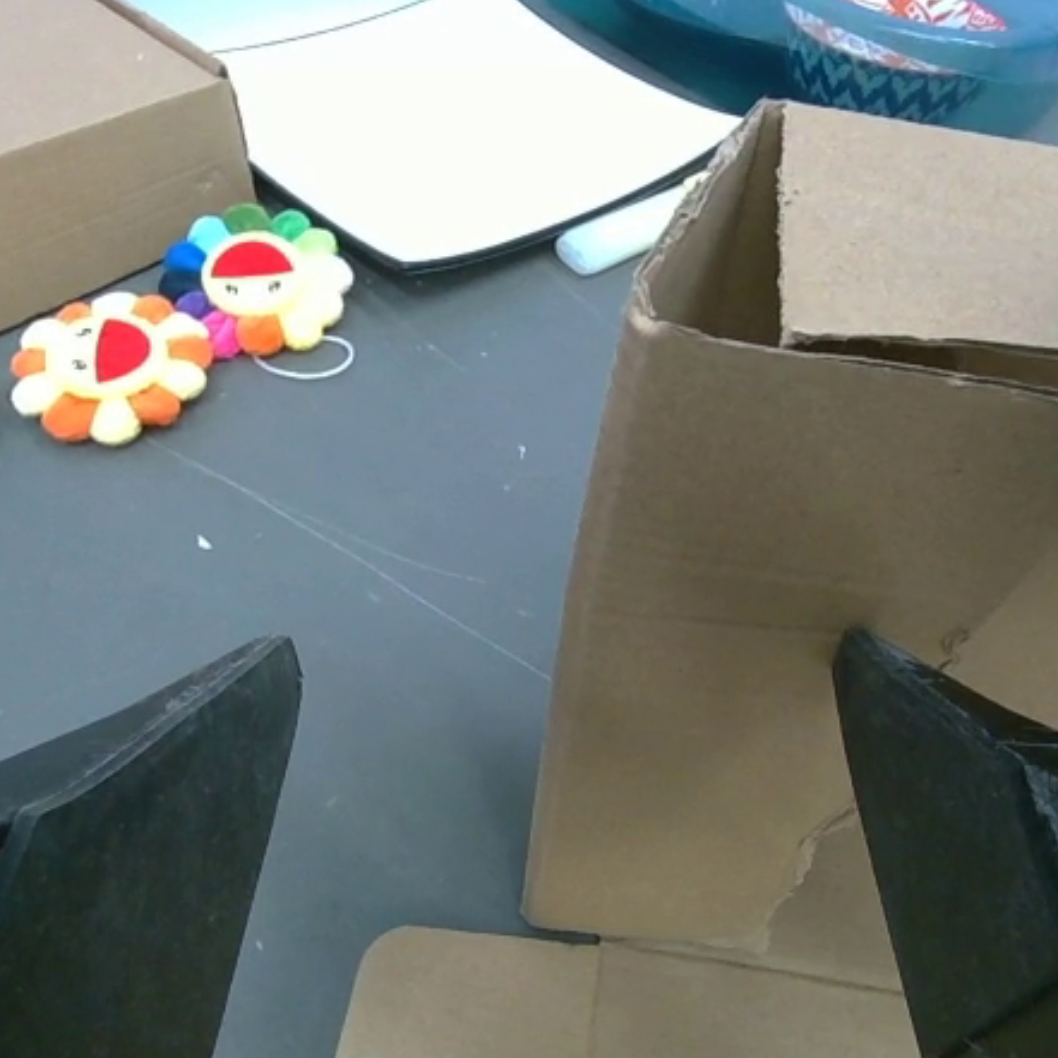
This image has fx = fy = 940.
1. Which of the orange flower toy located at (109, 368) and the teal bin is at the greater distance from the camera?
teal bin
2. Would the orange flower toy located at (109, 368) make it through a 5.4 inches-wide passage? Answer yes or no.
Yes
